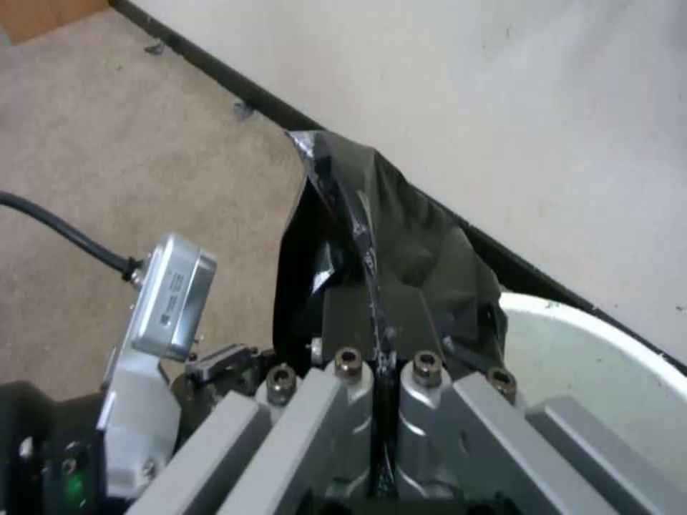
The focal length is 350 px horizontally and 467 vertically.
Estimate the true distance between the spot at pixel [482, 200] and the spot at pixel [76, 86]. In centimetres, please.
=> roughly 118.1 cm
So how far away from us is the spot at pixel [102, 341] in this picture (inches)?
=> roughly 24.8 in
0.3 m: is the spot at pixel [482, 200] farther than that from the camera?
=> yep
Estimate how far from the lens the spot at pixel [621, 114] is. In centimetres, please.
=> roughly 38.2 cm
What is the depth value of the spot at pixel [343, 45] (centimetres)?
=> roughly 60.6 cm
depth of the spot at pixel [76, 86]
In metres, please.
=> roughly 1.039 m
